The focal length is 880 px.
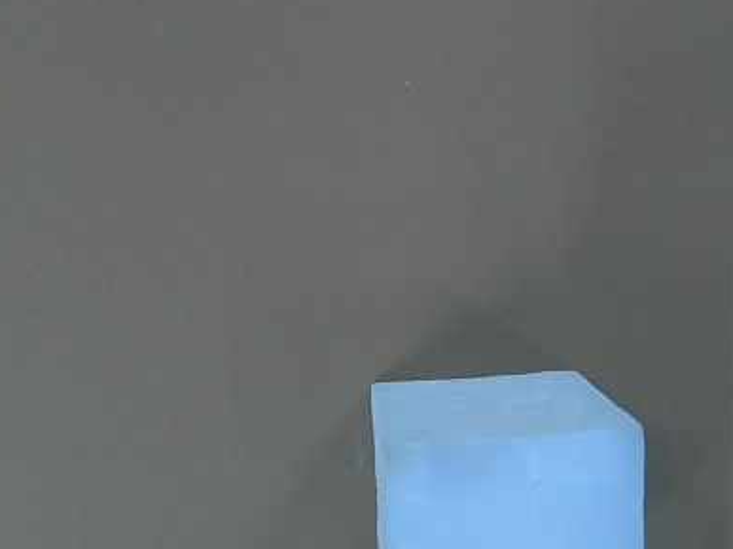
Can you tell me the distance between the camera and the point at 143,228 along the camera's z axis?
8.47 inches

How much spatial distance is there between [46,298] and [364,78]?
0.095 meters

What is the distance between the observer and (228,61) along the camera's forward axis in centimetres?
20.8

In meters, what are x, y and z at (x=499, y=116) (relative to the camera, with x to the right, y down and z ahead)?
(0.032, -0.038, 0.210)

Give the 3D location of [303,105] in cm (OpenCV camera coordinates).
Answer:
(-1.5, -4.0, 21.0)

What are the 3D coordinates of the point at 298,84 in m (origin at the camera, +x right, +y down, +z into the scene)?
(-0.016, -0.045, 0.209)

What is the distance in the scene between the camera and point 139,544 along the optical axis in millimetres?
228

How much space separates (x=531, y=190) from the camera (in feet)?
0.700

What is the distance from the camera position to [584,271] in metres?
0.217

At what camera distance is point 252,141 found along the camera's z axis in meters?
0.211

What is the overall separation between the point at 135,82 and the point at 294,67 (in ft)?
0.124

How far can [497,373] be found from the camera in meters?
0.221

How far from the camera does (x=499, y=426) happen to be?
0.581 feet

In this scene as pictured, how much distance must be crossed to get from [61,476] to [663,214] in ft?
0.543

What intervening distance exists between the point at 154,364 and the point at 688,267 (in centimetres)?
13.5

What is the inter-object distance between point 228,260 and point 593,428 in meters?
0.097

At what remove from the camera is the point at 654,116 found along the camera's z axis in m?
0.211

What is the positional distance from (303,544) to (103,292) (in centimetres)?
8.3
